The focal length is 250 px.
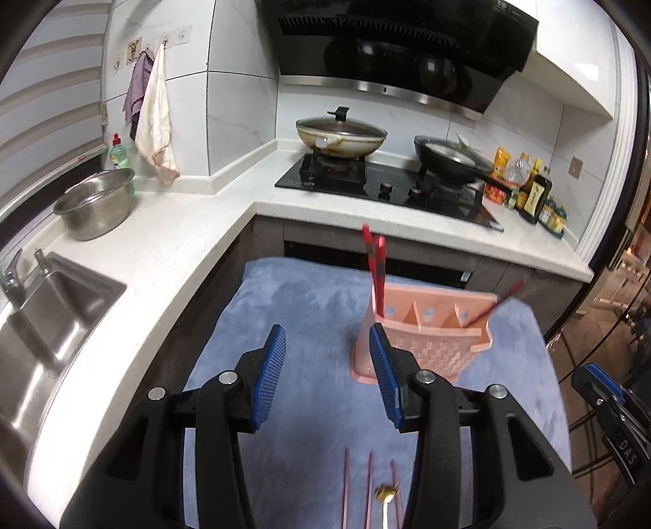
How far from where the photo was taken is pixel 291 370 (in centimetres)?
34.5

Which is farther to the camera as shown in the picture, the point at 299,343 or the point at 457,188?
the point at 457,188

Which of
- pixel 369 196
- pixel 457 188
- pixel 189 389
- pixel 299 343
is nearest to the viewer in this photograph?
pixel 189 389

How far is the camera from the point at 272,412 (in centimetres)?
28.9

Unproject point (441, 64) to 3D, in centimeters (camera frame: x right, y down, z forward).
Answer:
(43.0, -74.2, 63.6)

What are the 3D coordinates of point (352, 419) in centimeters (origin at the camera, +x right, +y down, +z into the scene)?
(3.6, 21.2, 29.3)

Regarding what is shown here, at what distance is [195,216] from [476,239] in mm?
743

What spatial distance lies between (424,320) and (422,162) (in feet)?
2.258

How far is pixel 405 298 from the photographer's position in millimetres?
305

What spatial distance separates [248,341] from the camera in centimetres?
37.3

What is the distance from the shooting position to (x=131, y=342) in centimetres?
26.3

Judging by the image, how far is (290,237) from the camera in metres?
0.704

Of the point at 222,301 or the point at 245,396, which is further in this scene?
the point at 222,301

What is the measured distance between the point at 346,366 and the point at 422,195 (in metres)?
0.647

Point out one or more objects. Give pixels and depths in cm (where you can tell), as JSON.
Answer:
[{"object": "small gold spoon", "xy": [387, 498]}, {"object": "pink woven-pattern plastic utensil caddy", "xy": [423, 346], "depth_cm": 26.9}, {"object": "blue plush mat", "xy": [317, 318], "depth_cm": 42.7}, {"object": "steel bowl", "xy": [95, 203]}, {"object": "white countertop", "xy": [171, 227], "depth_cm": 49.5}]

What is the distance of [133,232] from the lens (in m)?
0.469

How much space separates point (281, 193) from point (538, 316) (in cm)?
112.2

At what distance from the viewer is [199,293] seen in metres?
0.436
